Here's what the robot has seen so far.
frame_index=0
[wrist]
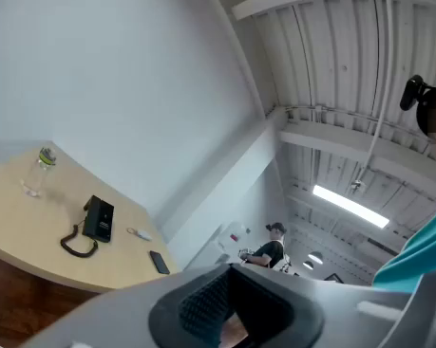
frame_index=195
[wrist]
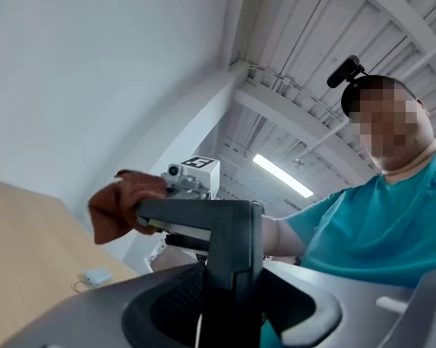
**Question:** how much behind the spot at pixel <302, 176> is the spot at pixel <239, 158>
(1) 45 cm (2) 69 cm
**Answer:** 2

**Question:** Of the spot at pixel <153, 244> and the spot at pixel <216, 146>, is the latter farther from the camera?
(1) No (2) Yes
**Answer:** 2

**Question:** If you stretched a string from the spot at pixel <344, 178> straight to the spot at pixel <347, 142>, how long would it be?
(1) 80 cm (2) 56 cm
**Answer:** 1

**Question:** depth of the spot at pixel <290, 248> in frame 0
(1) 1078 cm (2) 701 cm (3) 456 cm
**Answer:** 3

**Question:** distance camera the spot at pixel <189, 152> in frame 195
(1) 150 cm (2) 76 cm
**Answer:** 1

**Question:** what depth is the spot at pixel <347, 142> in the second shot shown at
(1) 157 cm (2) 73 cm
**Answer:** 1

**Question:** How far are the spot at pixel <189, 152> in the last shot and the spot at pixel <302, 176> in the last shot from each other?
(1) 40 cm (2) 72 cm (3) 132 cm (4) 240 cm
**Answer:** 4

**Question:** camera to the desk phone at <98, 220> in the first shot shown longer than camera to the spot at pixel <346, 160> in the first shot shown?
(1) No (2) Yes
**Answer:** 1

